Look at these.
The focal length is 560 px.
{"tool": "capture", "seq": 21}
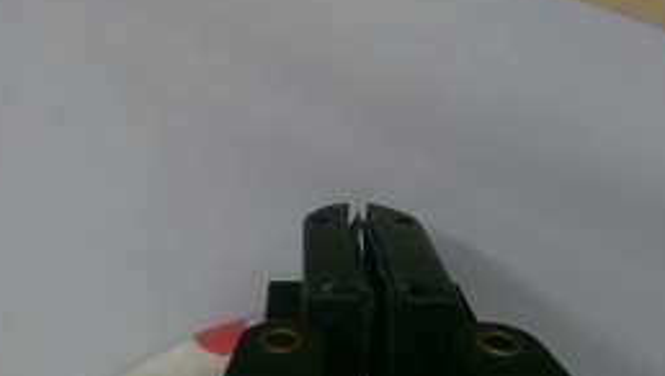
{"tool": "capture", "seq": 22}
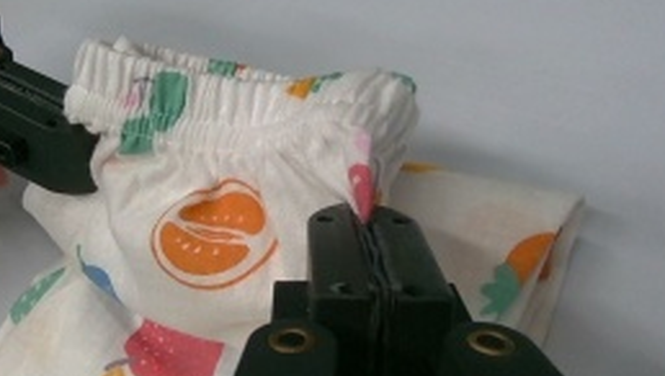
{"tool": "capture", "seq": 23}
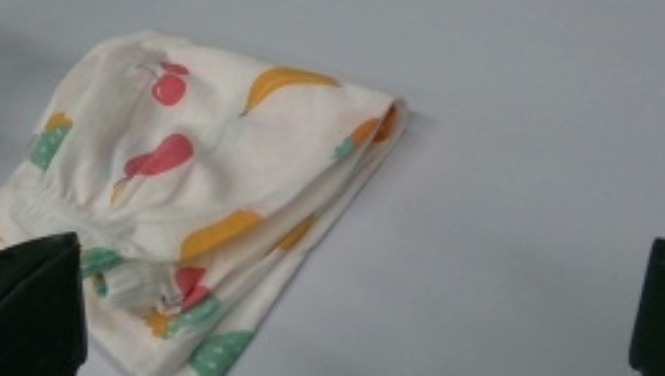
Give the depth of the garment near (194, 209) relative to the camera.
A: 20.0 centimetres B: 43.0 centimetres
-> A: 20.0 centimetres
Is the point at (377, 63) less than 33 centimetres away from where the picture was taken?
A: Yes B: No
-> A: Yes
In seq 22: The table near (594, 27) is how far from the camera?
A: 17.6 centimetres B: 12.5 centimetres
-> A: 17.6 centimetres
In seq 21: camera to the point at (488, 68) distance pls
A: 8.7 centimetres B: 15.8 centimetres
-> B: 15.8 centimetres
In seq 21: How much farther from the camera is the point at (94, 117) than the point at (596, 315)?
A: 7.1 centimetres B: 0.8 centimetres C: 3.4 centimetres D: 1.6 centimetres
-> C: 3.4 centimetres
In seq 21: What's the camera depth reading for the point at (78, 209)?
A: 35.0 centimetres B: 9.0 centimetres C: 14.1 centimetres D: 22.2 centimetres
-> C: 14.1 centimetres
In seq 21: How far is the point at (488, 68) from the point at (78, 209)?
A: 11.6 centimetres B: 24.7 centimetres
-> A: 11.6 centimetres
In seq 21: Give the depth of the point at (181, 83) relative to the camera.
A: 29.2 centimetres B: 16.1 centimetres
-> B: 16.1 centimetres
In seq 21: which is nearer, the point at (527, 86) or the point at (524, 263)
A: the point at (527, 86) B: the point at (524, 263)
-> B: the point at (524, 263)
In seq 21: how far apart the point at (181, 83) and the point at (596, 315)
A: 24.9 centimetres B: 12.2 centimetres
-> B: 12.2 centimetres
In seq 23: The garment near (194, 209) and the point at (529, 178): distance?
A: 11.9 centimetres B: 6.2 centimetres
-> A: 11.9 centimetres
